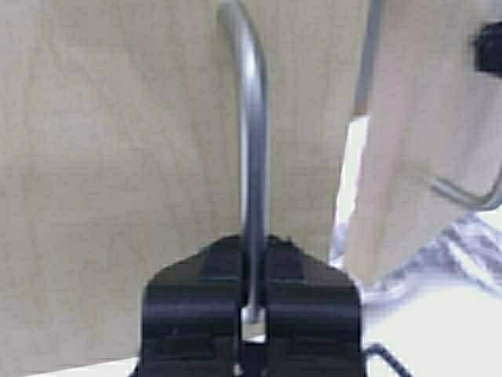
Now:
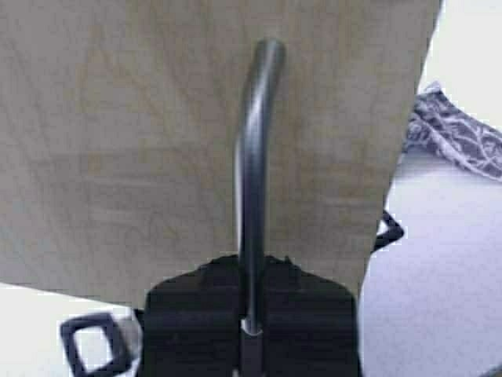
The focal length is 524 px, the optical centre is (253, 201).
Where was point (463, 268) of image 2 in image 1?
out of view
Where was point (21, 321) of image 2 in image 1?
out of view
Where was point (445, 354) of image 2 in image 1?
out of view
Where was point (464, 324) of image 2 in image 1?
out of view
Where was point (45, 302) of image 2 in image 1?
out of view
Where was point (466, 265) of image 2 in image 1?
out of view
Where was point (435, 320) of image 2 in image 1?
out of view
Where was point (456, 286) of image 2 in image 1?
out of view
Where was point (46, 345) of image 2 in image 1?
out of view
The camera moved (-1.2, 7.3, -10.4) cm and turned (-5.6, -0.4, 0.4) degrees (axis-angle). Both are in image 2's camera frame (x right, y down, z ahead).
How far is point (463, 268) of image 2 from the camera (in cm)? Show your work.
Same point in image 1: out of view, so can't triangulate
Depth ≈ 66.3 cm
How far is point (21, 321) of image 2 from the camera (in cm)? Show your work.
Same point in image 1: out of view, so can't triangulate
Depth ≈ 63.7 cm
